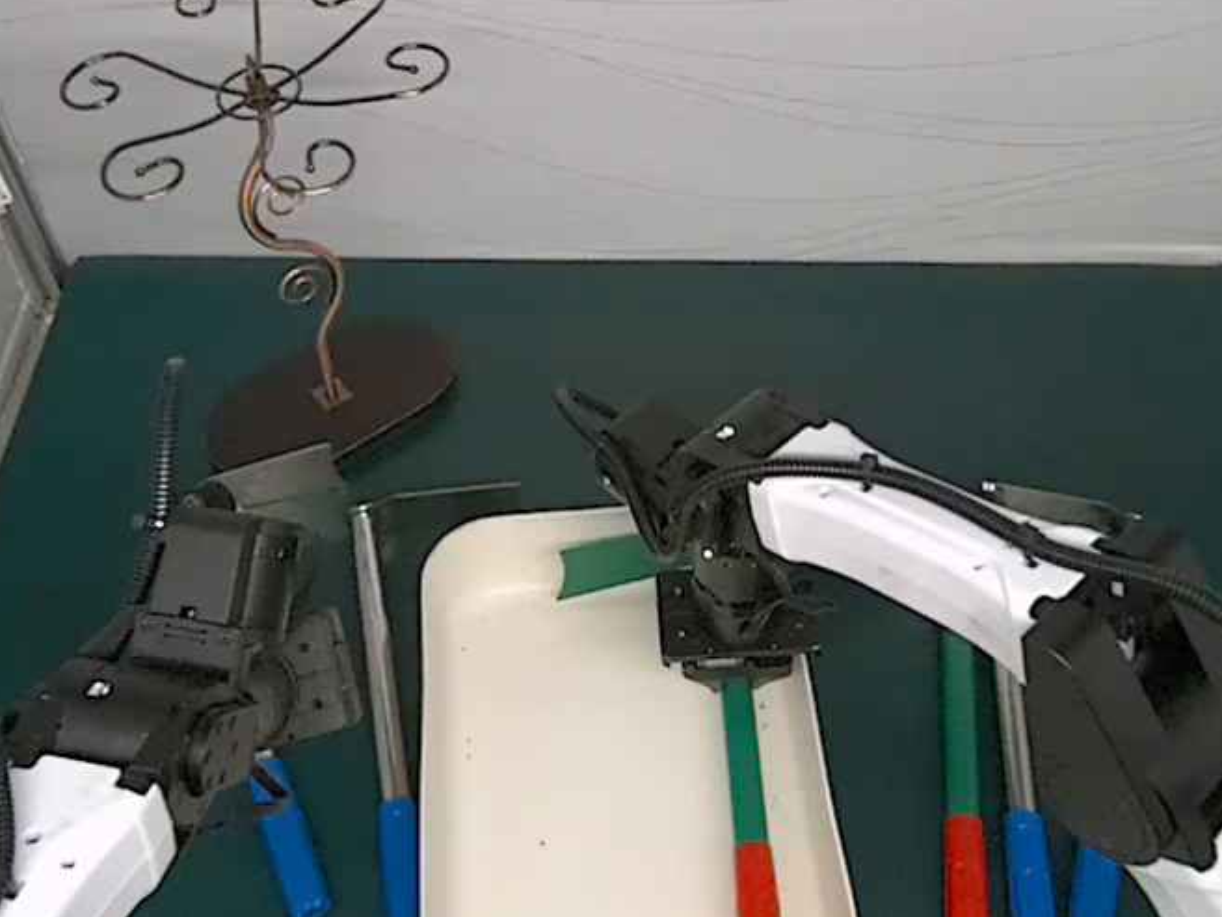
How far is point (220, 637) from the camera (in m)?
0.619
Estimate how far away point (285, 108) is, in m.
0.895
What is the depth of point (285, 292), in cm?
102.4
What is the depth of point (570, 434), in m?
0.823
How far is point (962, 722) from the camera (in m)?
0.940
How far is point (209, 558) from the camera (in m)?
0.626
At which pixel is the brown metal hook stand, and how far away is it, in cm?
(339, 393), 112.1 cm
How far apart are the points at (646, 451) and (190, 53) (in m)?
0.428
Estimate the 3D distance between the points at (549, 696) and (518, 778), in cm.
6.6
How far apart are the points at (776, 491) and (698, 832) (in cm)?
32.7
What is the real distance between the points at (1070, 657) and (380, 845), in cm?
51.4
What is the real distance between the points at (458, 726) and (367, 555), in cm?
15.5
